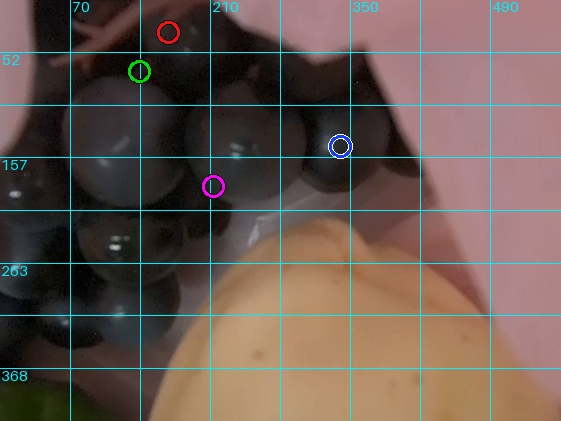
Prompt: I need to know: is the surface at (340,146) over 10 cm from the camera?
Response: nope

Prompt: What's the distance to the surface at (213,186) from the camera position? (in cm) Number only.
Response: 8.1

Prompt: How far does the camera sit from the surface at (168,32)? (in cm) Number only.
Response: 8.2

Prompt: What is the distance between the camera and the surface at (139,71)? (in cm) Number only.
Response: 8.8

